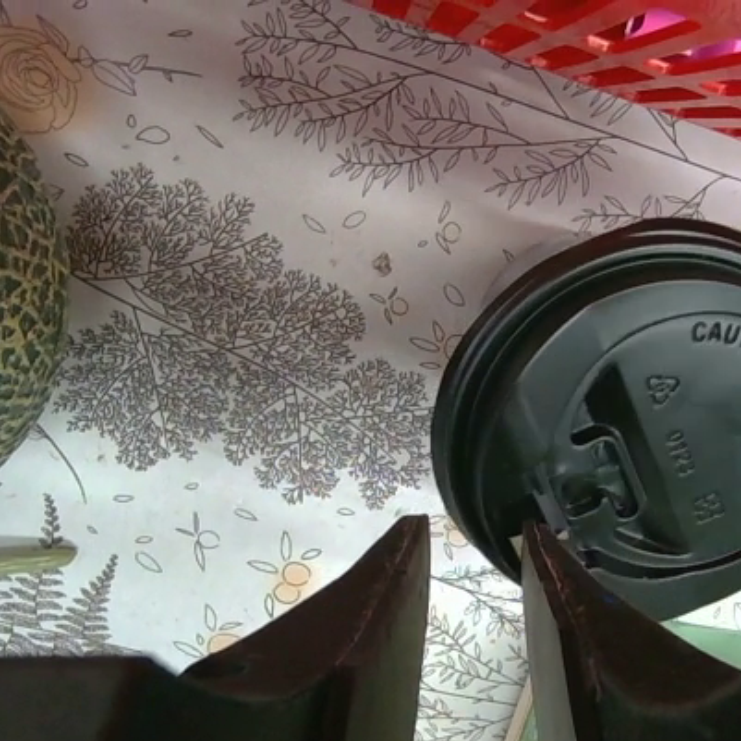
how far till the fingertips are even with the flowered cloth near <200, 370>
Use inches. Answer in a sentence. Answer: Measured along the approach axis, the fingertips are short of the flowered cloth near <200, 370> by 3.2 in.
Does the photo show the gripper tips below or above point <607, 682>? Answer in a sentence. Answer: The gripper tips appear above point <607, 682> in the photo.
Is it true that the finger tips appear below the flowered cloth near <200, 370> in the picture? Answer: Yep.
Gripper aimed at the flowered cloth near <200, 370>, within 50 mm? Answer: Nope.
